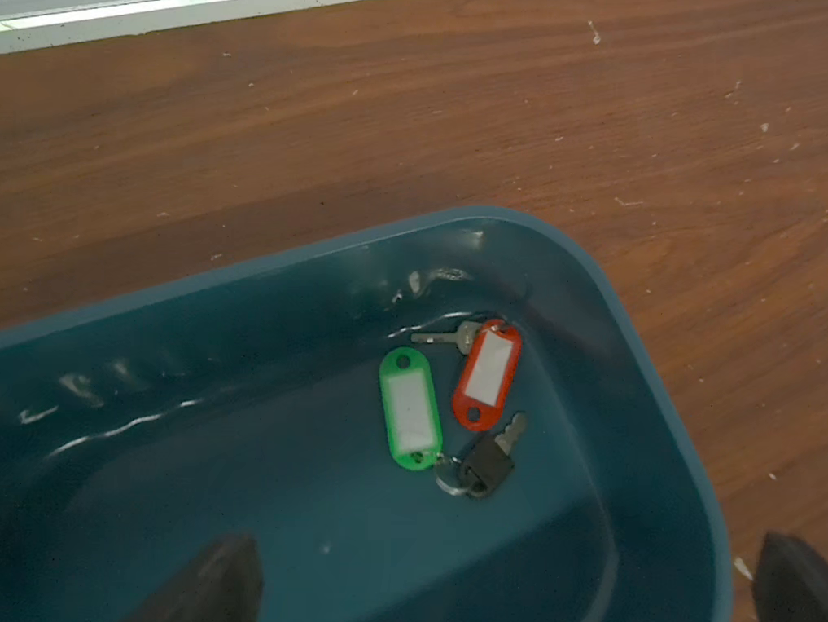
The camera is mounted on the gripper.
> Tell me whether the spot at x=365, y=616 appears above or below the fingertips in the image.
Below.
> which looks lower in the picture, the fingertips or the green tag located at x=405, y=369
The fingertips.
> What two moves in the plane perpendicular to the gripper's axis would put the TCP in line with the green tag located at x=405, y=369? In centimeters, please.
left 3.9, down 6.8
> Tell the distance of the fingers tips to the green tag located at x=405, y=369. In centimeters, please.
14.7
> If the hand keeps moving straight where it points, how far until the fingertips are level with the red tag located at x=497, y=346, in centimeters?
13.7
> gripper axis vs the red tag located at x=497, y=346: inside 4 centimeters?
No.
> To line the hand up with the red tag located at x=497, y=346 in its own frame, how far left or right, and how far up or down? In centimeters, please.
right 0.1, down 6.6
